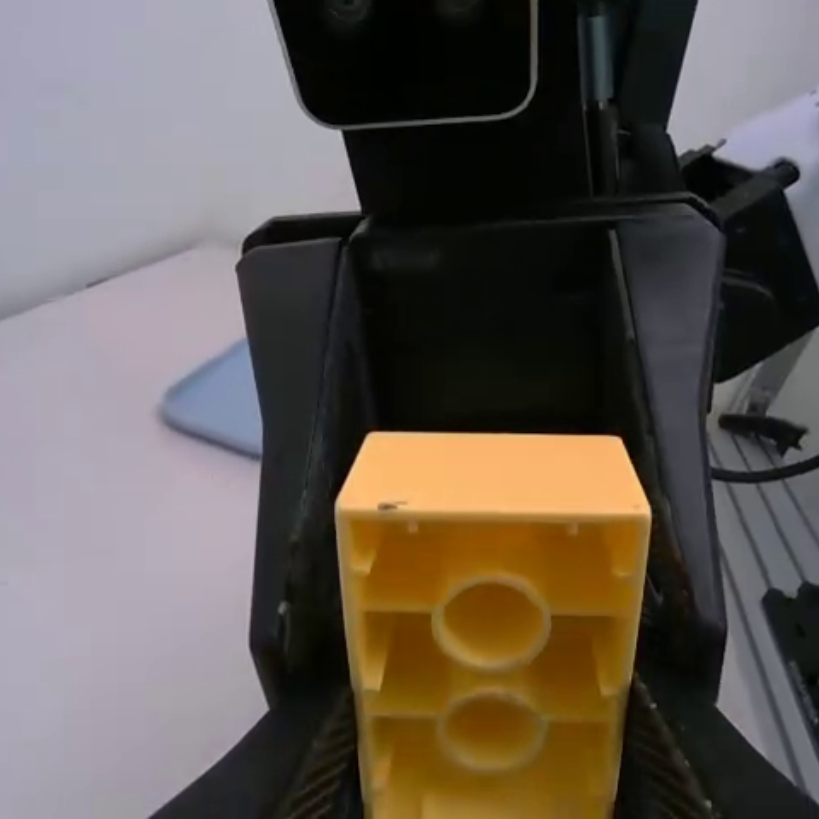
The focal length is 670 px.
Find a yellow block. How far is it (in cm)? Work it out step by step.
Pixel: (493, 550)
Endpoints: (345, 626), (637, 626)
Apparent size = 637 − 345 = 292 px
Physical size ≈ 3.1 cm
Depth = focal length × physical size / apparent size = 670 × 3.1 / 292 = 7.1 cm
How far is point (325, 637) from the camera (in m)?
0.08
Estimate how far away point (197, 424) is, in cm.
52.9
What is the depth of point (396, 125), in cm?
11.5
